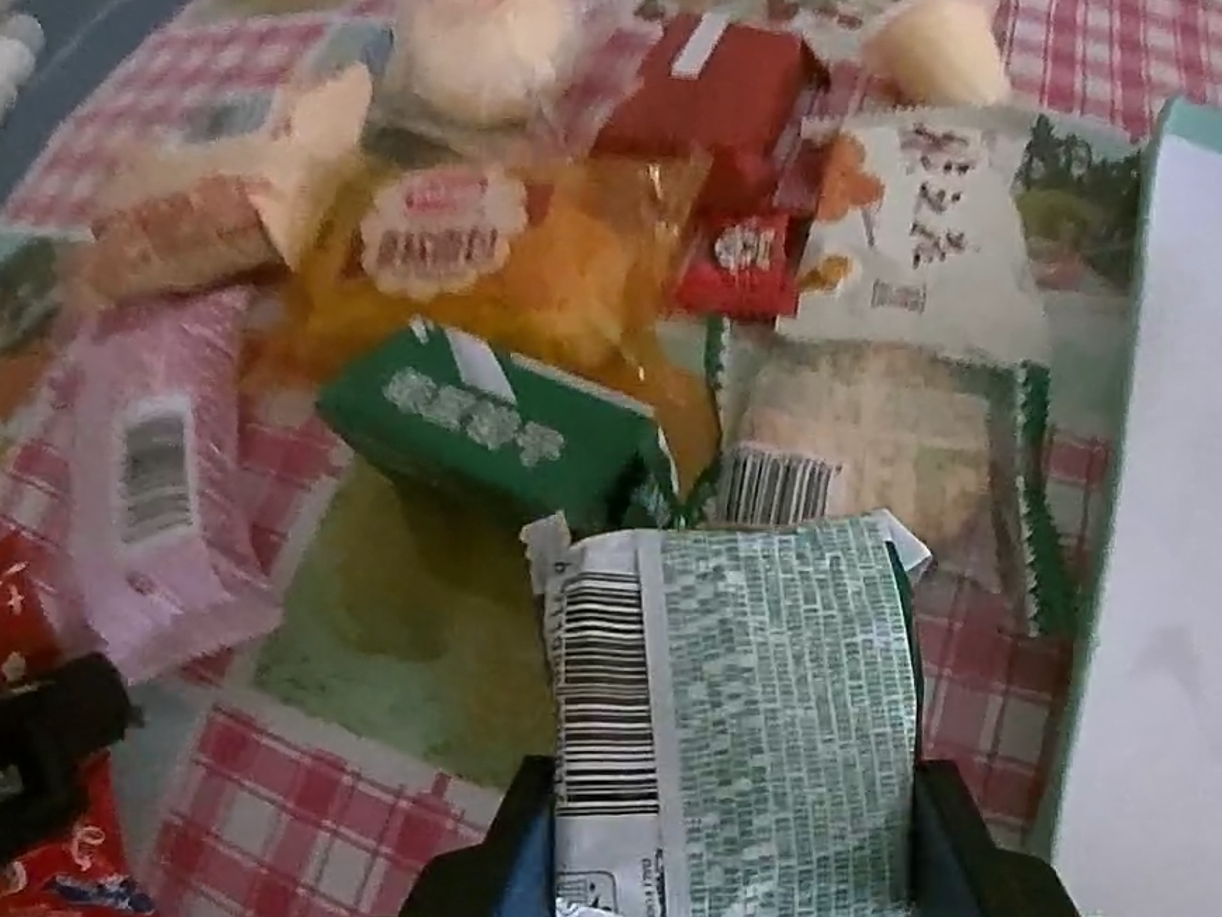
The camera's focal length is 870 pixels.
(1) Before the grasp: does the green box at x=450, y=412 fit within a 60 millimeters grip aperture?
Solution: yes
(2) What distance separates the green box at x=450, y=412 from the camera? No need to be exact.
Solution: roughly 153 millimeters
